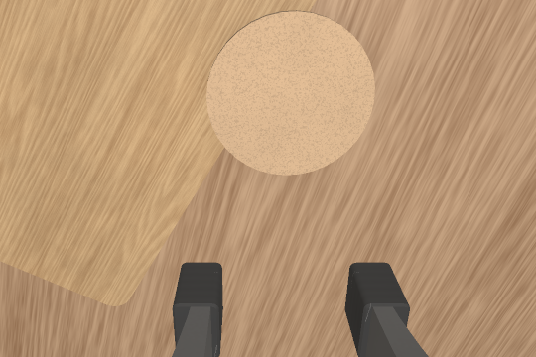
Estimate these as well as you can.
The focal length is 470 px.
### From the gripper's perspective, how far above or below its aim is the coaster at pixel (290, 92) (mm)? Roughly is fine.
5 up

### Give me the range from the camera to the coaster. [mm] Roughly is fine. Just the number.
274

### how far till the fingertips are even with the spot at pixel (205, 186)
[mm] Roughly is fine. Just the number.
178

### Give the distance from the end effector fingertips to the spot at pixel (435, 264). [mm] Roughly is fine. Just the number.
255

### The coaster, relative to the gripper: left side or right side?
right

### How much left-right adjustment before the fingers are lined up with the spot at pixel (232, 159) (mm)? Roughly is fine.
18 left

